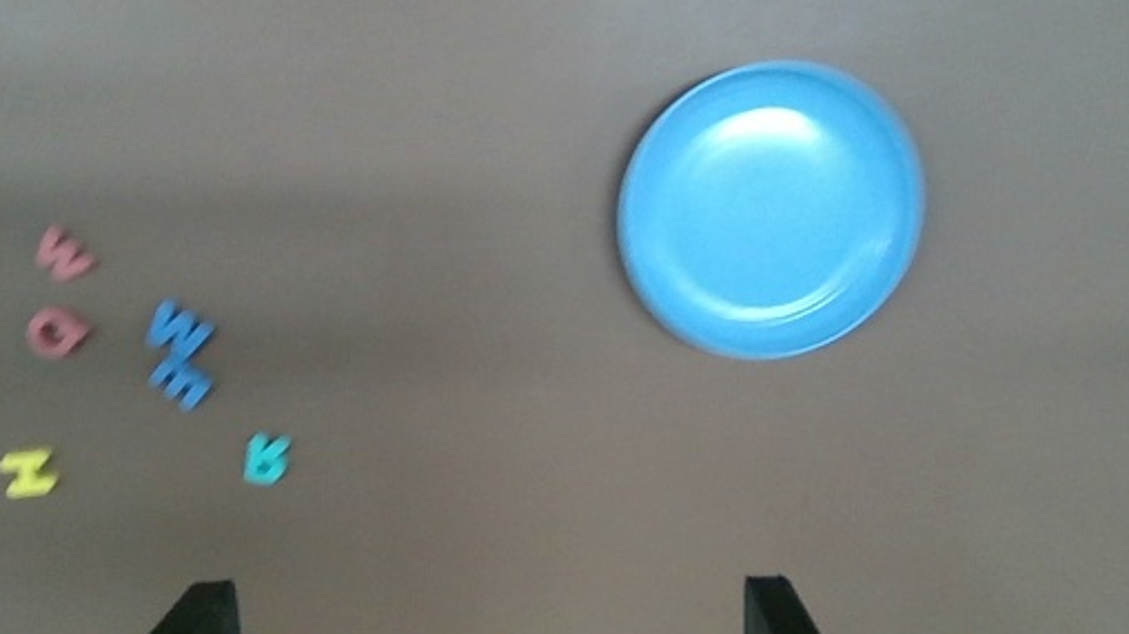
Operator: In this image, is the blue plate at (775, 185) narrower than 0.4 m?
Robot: yes
